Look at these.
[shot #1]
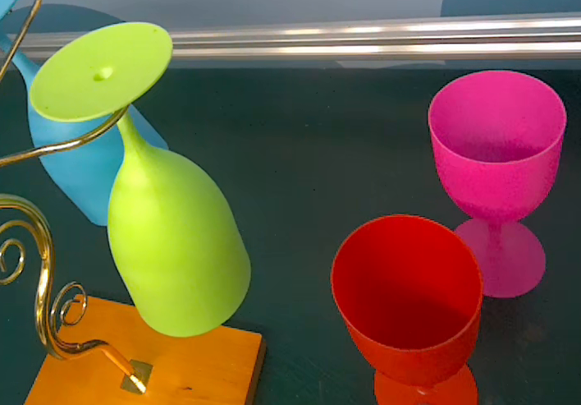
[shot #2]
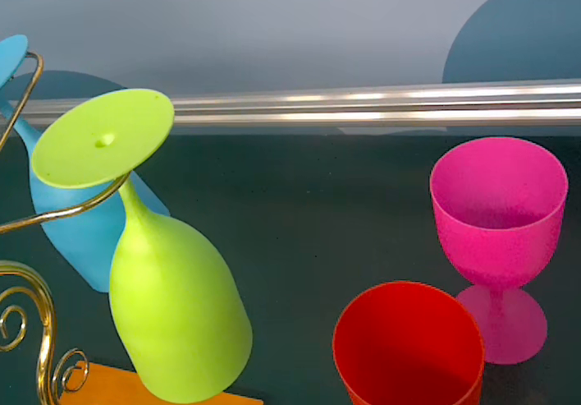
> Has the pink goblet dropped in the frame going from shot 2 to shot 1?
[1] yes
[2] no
2
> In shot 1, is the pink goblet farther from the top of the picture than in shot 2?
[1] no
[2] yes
1
